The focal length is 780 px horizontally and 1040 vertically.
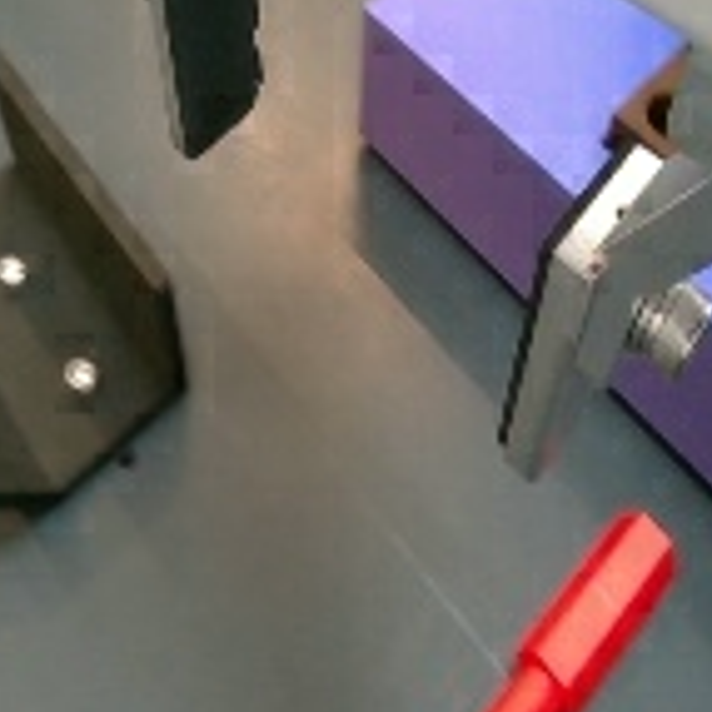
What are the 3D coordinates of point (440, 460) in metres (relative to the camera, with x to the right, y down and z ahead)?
(0.031, 0.029, 0.285)

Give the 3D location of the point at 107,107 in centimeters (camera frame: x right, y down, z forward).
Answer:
(-11.6, -8.7, 36.1)

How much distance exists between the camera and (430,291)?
32.0cm

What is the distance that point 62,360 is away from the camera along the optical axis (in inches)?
11.32

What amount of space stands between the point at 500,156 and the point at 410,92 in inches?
1.80

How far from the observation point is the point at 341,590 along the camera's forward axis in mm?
260

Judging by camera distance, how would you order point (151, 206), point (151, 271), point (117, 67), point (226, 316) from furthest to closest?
point (117, 67) > point (151, 206) > point (226, 316) > point (151, 271)

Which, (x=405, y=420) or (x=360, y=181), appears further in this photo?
(x=360, y=181)

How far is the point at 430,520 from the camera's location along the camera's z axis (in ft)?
0.898

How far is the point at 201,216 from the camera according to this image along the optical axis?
1.091ft

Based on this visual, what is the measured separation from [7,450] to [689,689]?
0.235 meters

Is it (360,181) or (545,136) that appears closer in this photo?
(545,136)

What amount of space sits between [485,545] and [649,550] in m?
0.053

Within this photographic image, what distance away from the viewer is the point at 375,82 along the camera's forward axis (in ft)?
1.077

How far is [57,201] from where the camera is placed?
0.990 feet

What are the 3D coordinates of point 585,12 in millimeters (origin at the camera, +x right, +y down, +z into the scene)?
(91, -102, 319)

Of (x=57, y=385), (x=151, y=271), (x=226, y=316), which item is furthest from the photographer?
(x=226, y=316)

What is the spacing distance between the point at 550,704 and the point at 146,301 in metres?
0.162

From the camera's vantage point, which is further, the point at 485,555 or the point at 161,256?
the point at 161,256

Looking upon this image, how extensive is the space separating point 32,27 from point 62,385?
0.173 m

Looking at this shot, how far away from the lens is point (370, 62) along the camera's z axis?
12.82 inches

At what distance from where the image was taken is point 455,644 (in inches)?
9.99

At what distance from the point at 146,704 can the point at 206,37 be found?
0.155m
